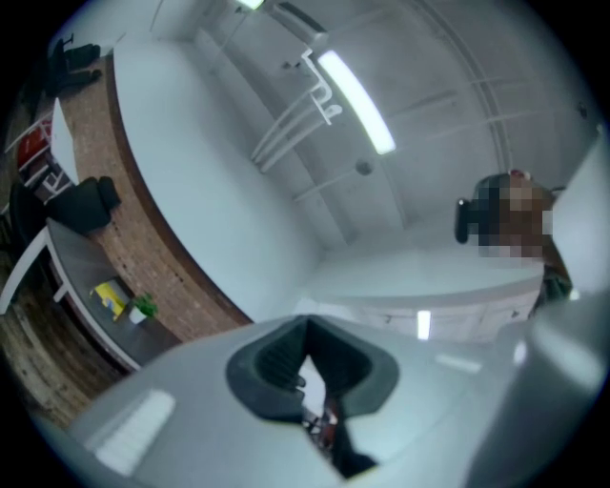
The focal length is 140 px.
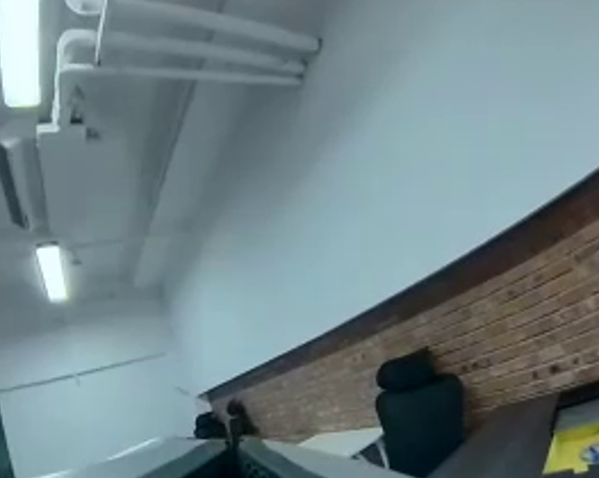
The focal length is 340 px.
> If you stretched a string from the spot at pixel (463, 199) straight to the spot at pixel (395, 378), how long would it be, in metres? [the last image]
Around 0.91 m.
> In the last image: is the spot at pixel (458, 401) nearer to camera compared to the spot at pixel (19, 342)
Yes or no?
yes
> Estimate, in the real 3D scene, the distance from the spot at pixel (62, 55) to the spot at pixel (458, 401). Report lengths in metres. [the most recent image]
Approximately 2.21 m.
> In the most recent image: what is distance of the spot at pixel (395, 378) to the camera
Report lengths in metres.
Close to 1.63 m.
